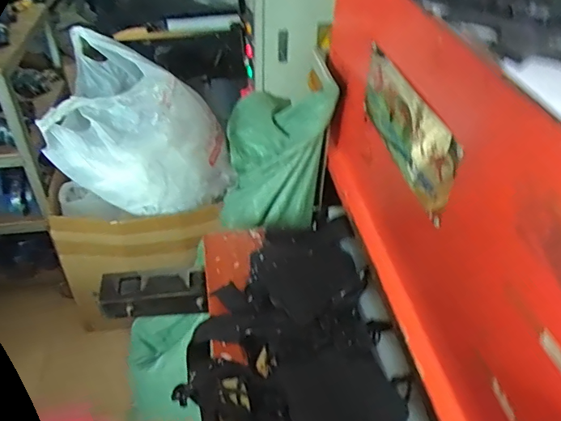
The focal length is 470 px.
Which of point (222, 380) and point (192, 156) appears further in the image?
point (192, 156)

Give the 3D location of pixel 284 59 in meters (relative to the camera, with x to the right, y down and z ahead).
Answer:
(0.010, -0.388, 1.220)

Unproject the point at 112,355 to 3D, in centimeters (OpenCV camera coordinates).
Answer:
(-58.3, 50.0, 164.1)

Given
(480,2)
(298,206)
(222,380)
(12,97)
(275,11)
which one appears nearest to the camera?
(480,2)

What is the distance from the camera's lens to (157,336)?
1201mm

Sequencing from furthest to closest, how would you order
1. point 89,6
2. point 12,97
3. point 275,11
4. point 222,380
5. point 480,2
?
point 89,6
point 12,97
point 275,11
point 222,380
point 480,2

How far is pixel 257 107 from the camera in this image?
89.1cm

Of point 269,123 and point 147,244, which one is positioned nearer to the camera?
point 269,123

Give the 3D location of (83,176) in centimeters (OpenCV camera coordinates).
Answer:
(-54.7, -9.6, 131.7)

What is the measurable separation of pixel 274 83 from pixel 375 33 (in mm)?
419

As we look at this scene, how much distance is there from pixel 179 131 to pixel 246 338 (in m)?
0.889

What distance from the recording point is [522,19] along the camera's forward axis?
486mm

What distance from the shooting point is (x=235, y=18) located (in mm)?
1375

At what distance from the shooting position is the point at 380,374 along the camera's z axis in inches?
24.63

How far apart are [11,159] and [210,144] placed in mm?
552

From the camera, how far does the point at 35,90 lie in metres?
1.507

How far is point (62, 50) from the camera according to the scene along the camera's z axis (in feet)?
8.102

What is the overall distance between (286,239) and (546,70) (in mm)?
493

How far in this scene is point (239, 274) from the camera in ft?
2.480

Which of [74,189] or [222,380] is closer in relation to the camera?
[222,380]

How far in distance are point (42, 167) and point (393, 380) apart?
49.85 inches

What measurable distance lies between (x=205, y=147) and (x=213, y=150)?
0.090 feet

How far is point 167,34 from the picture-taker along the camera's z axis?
55.49 inches
